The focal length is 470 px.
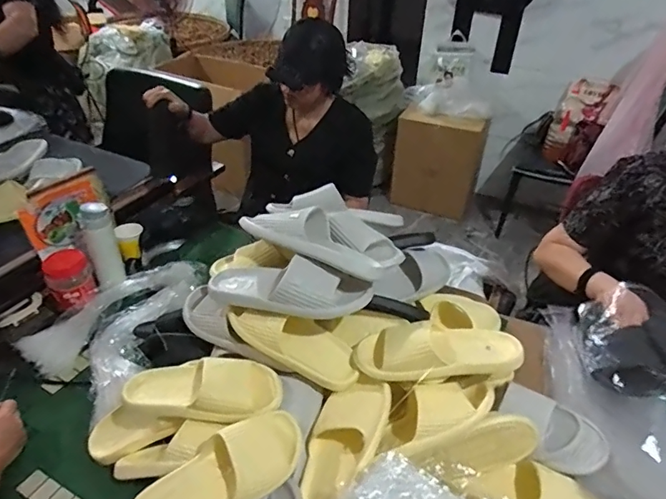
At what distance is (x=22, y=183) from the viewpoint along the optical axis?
1.183 m

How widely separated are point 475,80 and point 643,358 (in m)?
1.801

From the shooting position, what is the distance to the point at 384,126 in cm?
239.6

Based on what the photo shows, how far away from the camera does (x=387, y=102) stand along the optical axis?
7.724 feet

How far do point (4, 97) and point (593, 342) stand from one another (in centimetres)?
169.7

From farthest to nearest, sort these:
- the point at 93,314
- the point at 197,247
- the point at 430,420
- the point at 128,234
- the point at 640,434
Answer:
the point at 197,247 → the point at 128,234 → the point at 93,314 → the point at 640,434 → the point at 430,420

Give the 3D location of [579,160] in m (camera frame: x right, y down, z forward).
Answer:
(1.024, -0.369, 1.959)

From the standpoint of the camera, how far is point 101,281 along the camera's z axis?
104.1cm

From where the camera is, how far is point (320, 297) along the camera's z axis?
0.730 m

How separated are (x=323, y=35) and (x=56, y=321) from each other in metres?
0.904

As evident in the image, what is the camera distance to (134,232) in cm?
115.3

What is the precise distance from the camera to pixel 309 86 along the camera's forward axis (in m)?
1.267

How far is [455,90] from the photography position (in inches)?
85.98

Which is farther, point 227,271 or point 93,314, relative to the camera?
point 93,314

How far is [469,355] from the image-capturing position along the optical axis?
74.7 centimetres

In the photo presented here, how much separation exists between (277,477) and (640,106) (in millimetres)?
1887

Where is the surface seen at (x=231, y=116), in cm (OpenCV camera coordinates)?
(-32.1, -42.3, 149.6)

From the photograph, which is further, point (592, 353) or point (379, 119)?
point (379, 119)

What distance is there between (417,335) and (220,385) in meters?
0.310

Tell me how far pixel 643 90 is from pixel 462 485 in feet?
5.681

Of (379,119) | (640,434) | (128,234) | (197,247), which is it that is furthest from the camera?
(379,119)

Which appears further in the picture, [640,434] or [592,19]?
[592,19]

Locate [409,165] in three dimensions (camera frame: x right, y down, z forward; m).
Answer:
(0.413, -0.456, 2.559)
